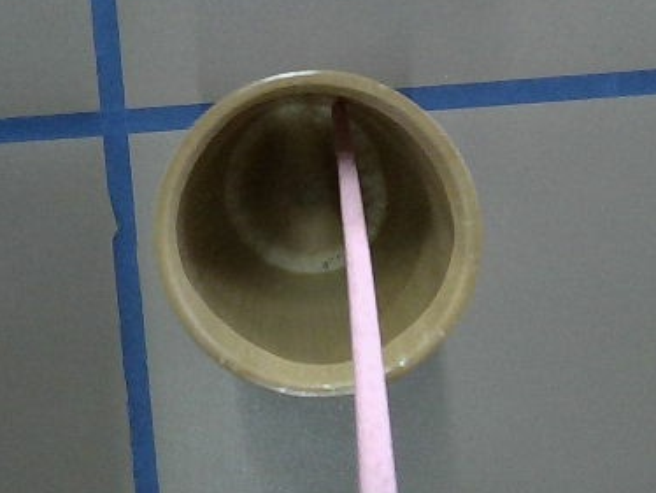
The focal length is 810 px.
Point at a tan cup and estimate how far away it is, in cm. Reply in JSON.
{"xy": [246, 225], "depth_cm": 30.6}
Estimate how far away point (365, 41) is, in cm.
33.2
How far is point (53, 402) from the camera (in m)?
0.34
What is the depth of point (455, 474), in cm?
34.7
